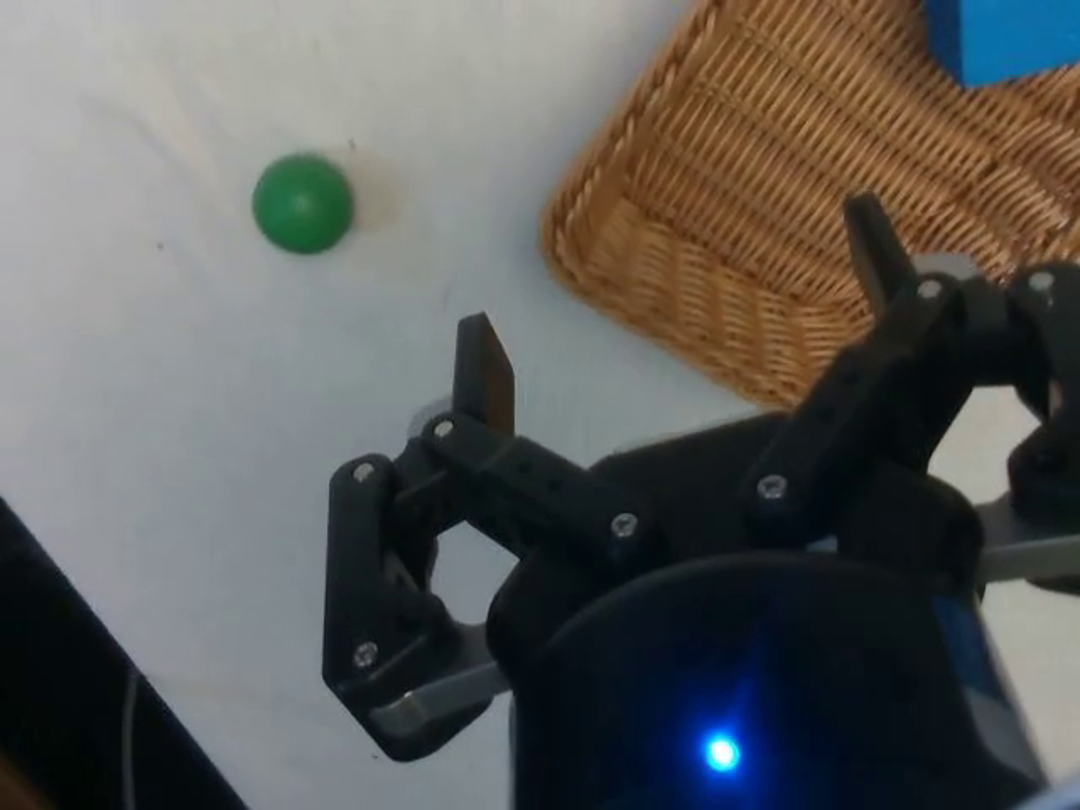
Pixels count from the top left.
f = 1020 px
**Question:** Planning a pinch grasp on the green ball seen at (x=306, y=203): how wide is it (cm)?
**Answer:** 4.3 cm.

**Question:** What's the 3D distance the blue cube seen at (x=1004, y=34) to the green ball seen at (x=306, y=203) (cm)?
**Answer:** 27.7 cm.

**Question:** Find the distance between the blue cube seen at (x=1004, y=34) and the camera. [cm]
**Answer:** 35.6 cm.

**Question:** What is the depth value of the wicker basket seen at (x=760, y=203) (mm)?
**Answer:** 452 mm.

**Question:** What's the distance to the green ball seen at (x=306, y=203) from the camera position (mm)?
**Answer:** 442 mm.

